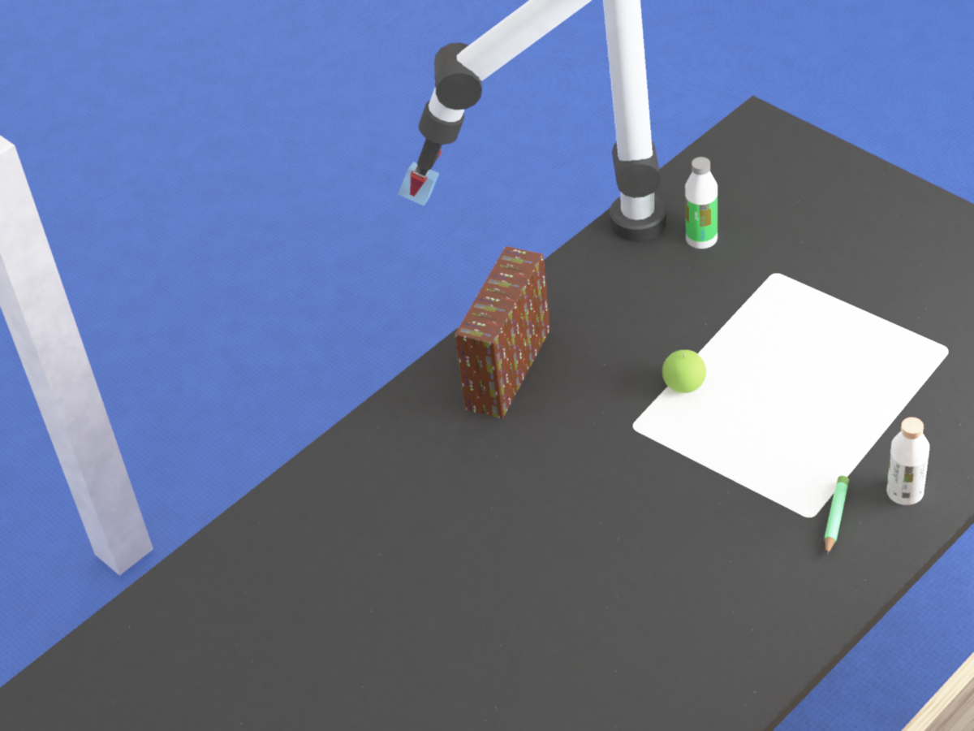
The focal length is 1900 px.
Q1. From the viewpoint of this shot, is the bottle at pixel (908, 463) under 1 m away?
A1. No.

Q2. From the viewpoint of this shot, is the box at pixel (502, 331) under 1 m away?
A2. No.

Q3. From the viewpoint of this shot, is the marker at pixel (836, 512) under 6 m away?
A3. Yes.

